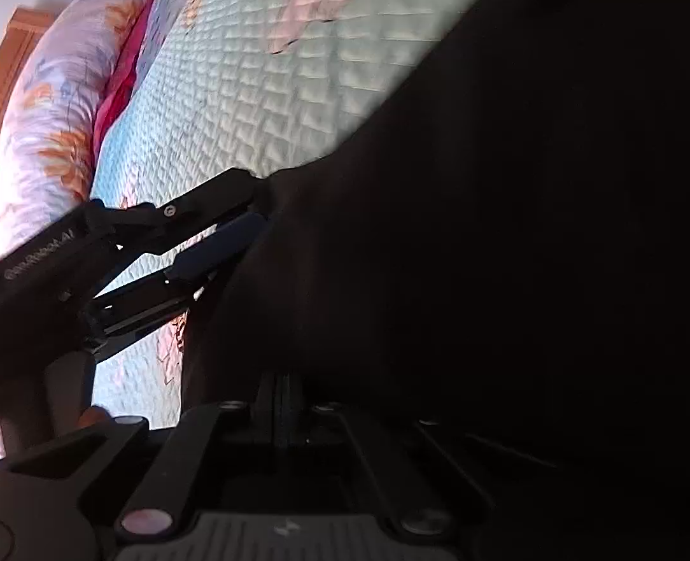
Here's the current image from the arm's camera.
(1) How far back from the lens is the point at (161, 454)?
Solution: 0.070 m
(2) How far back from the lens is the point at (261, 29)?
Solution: 0.361 m
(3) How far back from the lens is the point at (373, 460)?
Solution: 0.074 m
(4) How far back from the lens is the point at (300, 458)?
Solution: 0.087 m
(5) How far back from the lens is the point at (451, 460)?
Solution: 0.074 m
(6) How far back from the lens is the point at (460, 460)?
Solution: 0.074 m
